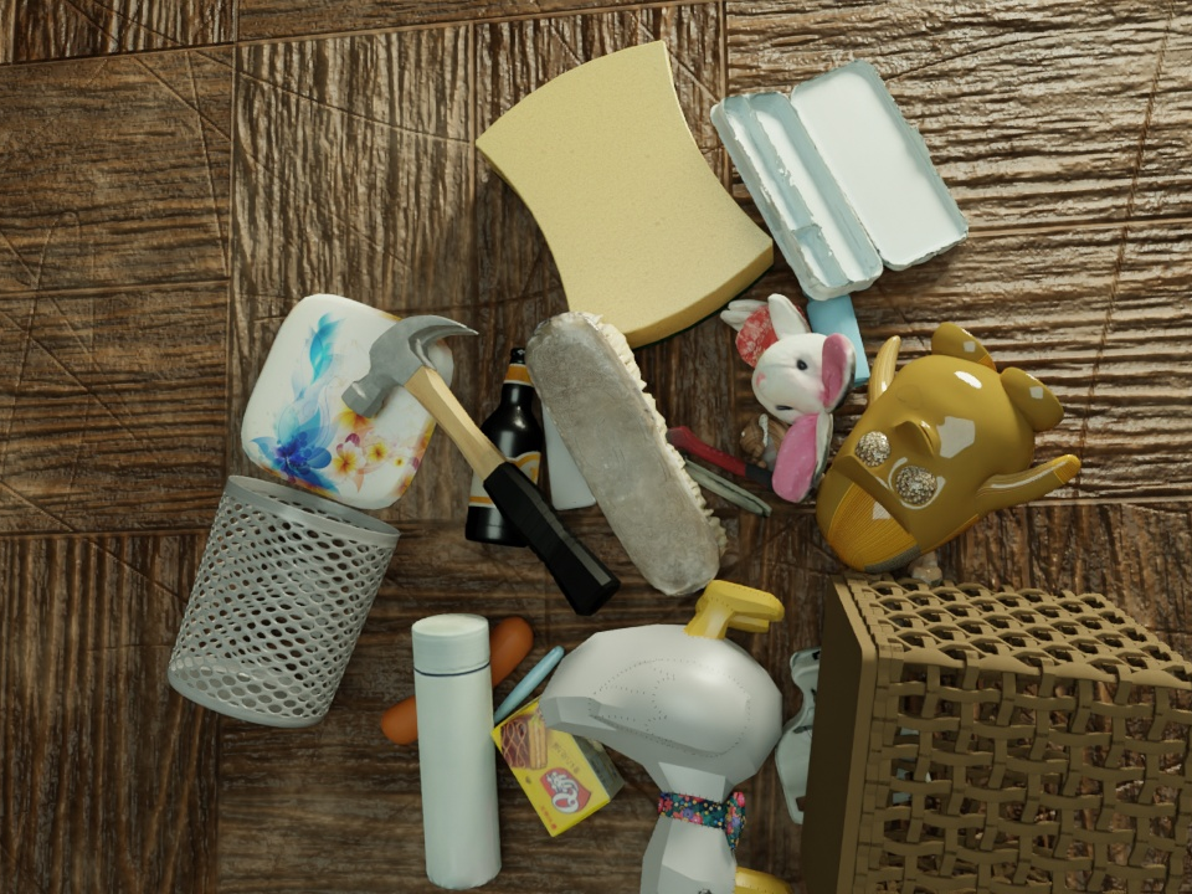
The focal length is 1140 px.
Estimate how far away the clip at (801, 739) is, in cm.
98.0
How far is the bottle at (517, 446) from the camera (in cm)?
104.7
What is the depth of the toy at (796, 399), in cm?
97.8
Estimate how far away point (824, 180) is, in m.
1.000
